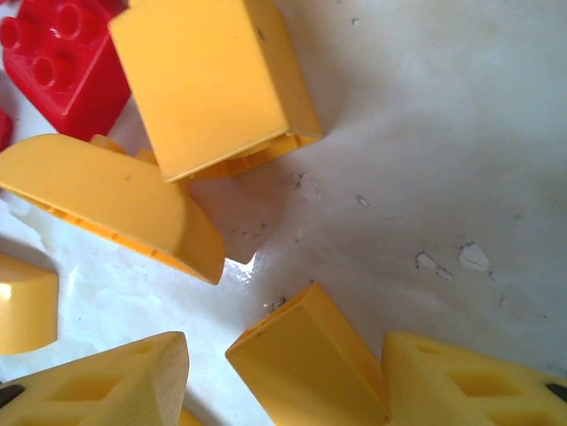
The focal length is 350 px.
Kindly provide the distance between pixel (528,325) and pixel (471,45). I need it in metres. Around 0.071 metres
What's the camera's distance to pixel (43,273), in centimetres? Around 13.8 centimetres
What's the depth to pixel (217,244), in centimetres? Around 10.1 centimetres
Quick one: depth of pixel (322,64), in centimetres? Around 9.4 centimetres
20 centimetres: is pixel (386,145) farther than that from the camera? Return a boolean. False
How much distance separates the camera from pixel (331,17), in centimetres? Around 9.2 centimetres
